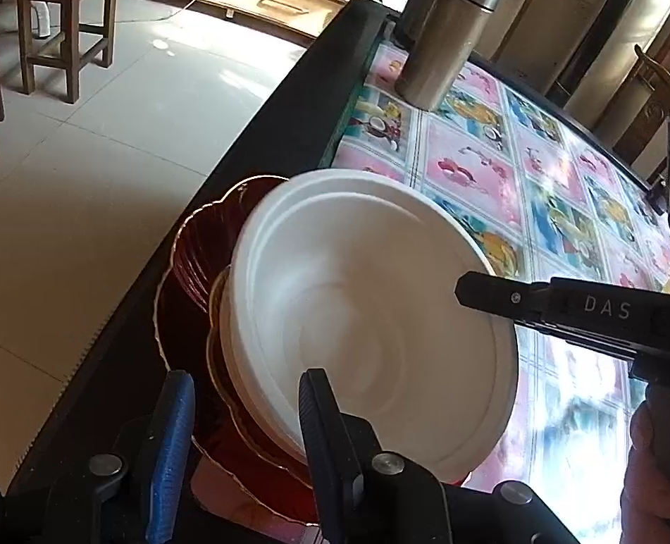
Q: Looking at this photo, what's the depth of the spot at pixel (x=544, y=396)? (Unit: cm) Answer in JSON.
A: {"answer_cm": 31.8}
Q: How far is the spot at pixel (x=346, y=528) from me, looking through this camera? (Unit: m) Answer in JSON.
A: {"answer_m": 0.070}
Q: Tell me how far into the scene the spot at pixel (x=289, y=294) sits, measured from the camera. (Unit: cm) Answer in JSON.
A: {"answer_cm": 21.1}
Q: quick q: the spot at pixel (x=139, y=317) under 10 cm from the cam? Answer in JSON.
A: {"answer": false}
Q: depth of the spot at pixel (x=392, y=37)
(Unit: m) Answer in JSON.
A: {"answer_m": 0.624}
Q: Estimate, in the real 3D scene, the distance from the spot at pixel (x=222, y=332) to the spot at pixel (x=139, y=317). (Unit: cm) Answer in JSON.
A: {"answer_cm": 9.3}
